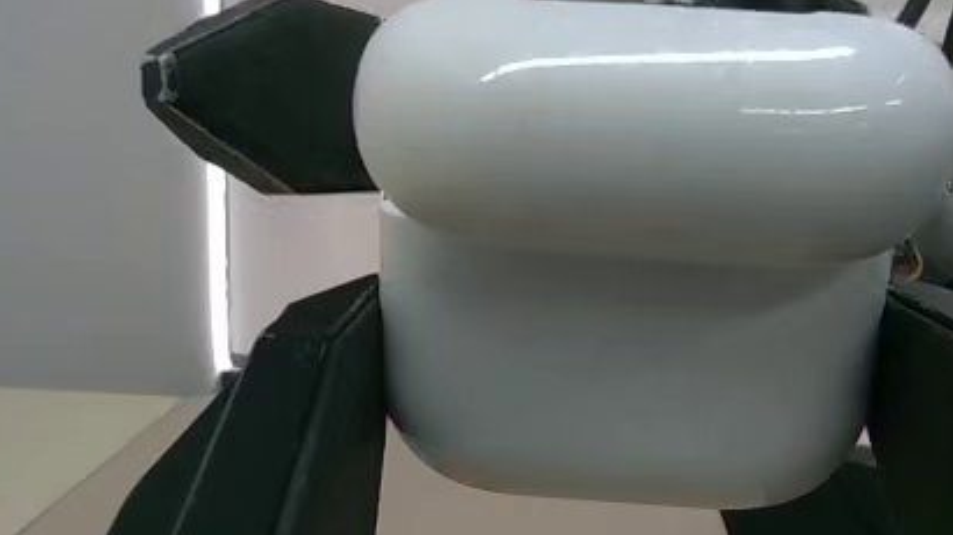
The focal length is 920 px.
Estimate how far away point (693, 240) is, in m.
0.079
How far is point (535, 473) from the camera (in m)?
0.094
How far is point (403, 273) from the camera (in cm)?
9.0
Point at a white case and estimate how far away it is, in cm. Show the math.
Pixel: (649, 270)
Edges: (381, 240), (889, 266)
Apparent size = sqrt((889 - 381)^2 + (266 - 240)^2) = 509 px
Actual size: about 4.9 cm
Depth = focal length * actual size / apparent size = 920 * 4.9 / 509 = 8.9 cm
